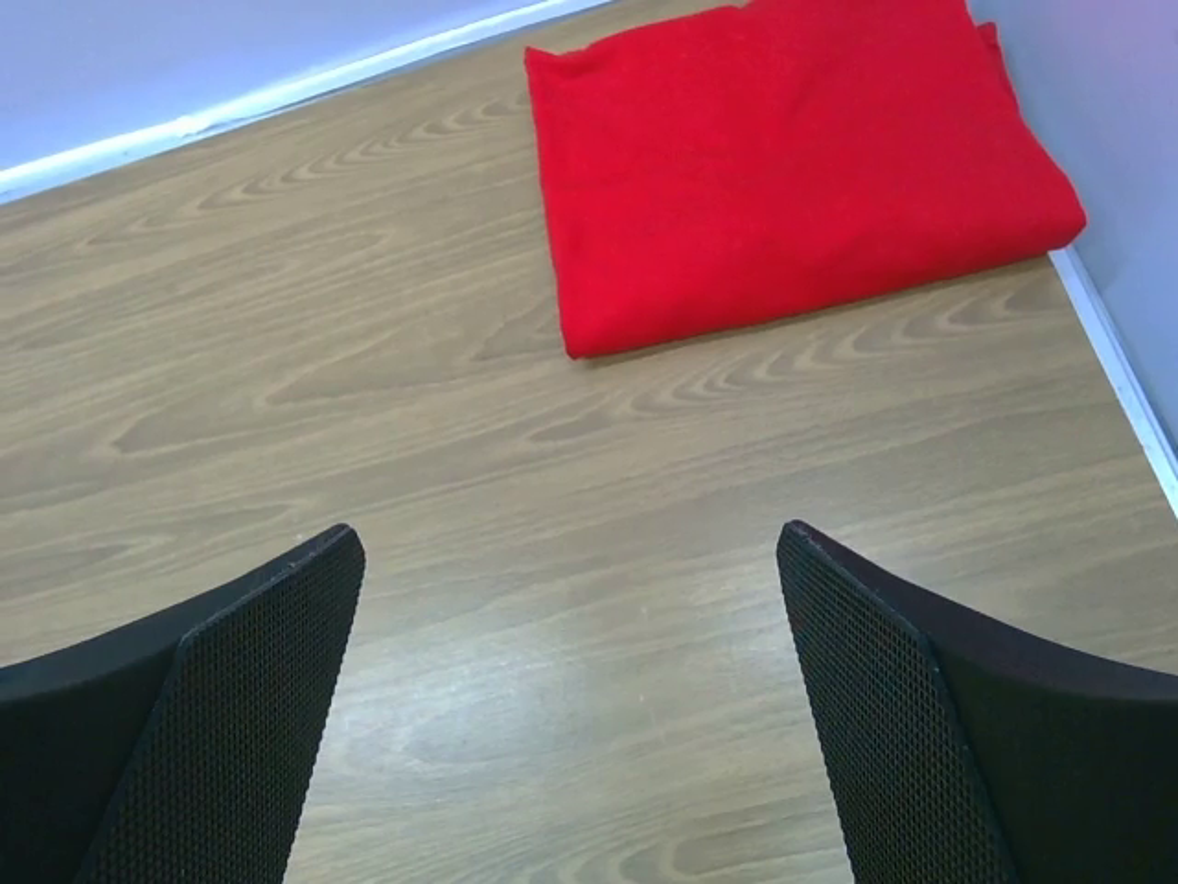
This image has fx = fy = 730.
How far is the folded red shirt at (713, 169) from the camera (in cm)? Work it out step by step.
Real span ≈ 25.6 cm
Edges: (543, 207), (1018, 104)
Span in the image = √((1018 - 543)² + (207 - 104)²) = 486 px
Depth = focal length · real span / span in the image = 730 · 25.6 / 486 = 38.5 cm
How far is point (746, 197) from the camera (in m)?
0.381
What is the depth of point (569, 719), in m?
0.339
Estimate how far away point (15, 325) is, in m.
0.508
